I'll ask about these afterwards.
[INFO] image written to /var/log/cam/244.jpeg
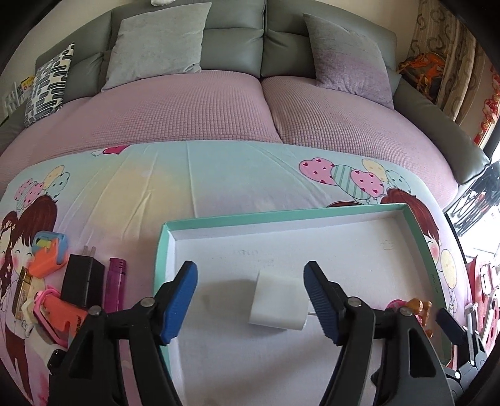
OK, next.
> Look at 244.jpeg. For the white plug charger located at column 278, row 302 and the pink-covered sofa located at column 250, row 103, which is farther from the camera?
The pink-covered sofa
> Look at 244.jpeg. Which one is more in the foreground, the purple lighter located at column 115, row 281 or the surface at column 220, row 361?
The surface at column 220, row 361
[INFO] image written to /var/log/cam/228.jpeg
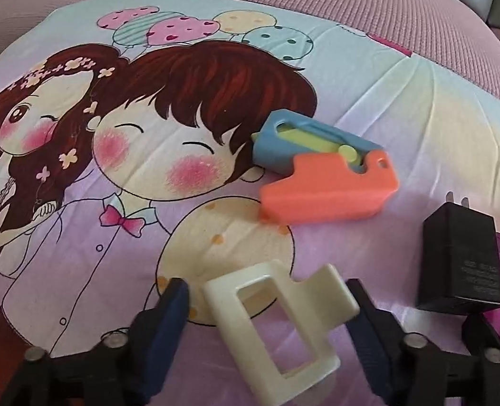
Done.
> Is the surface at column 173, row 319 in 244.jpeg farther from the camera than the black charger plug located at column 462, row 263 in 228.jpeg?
No
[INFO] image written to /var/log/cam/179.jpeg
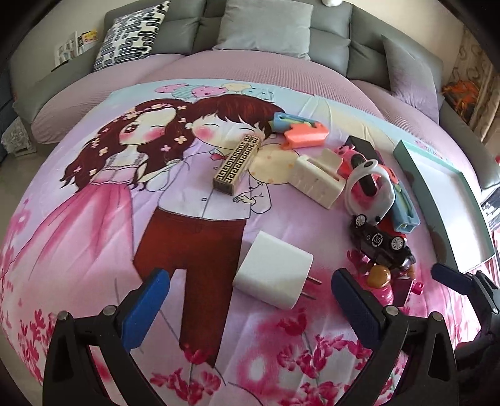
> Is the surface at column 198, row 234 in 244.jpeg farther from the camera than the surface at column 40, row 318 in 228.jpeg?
Yes
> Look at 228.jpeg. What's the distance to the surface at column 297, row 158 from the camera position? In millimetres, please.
134 millimetres
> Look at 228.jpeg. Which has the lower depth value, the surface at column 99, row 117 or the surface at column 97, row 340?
The surface at column 97, row 340
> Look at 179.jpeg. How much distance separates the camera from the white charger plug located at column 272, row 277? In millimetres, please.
113 millimetres
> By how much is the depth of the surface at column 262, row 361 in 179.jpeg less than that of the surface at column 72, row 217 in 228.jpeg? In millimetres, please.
38 millimetres
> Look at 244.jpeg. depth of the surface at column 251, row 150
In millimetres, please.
267 millimetres
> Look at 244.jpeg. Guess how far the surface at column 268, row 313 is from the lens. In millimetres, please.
121 millimetres
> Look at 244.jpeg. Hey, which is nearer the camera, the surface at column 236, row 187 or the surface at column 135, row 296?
The surface at column 135, row 296
